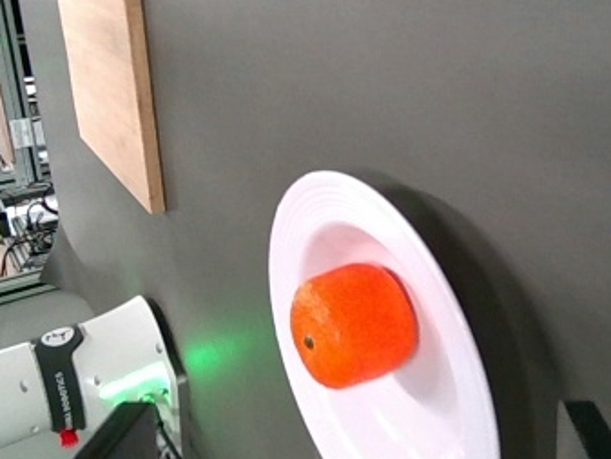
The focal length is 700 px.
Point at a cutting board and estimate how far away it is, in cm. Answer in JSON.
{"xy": [104, 29], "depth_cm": 77.5}
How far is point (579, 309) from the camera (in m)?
0.293
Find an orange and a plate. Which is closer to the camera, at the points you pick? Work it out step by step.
Orange: at (354, 320), depth ≈ 36.1 cm
Plate: at (407, 439), depth ≈ 40.6 cm
Compare the depths: 36.1 < 40.6
Closer to the camera: orange
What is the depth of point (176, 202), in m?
0.731
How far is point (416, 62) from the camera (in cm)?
35.1
